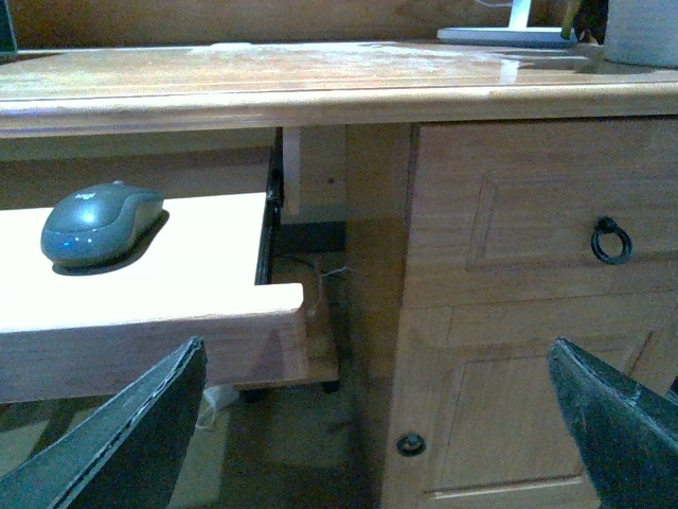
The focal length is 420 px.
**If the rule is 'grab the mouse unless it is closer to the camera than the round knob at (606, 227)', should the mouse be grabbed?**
no

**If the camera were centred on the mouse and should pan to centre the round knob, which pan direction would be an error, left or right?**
left

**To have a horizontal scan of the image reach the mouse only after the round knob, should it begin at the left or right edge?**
right

